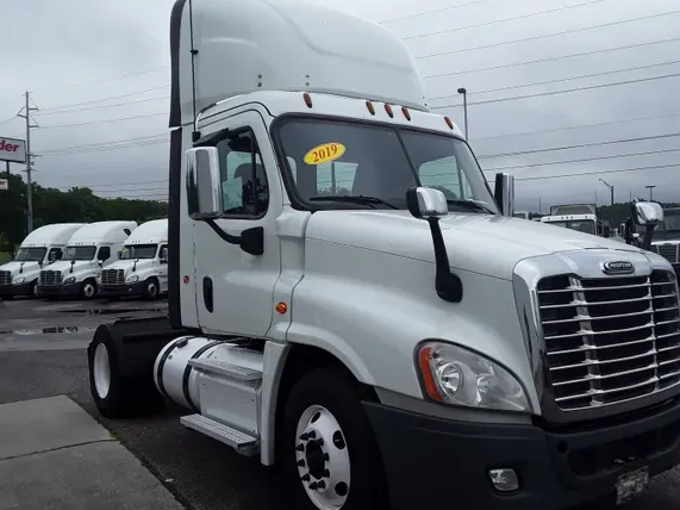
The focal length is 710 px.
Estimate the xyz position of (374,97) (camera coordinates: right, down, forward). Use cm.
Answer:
(27, -124, 560)

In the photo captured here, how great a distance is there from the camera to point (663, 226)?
2522cm

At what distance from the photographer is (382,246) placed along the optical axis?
3.95 m

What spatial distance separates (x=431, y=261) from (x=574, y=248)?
0.74 m

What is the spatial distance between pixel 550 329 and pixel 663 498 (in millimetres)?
2080

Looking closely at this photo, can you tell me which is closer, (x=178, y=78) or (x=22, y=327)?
(x=178, y=78)

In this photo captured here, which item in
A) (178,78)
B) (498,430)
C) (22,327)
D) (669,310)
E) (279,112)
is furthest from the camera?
(22,327)

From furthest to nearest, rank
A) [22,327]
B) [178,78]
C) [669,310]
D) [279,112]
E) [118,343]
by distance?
[22,327] → [118,343] → [178,78] → [279,112] → [669,310]

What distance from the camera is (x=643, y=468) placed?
143 inches

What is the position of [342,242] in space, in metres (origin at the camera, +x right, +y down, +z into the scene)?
(0.01, -0.07, 4.17)

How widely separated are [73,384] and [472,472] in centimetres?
723

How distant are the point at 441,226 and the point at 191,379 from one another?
105 inches

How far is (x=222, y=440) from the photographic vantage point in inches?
184

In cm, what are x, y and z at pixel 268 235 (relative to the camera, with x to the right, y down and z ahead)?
(-47, -13, 469)

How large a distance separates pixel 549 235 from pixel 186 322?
3.12m

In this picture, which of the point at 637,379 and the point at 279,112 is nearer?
the point at 637,379

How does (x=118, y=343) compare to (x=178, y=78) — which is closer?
(x=178, y=78)

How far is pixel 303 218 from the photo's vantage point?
176 inches

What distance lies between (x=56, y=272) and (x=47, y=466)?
2503cm

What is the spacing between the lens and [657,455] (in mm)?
3747

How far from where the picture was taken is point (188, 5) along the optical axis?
586 cm

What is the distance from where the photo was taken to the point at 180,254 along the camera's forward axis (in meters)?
5.87

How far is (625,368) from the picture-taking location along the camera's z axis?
3.62 meters
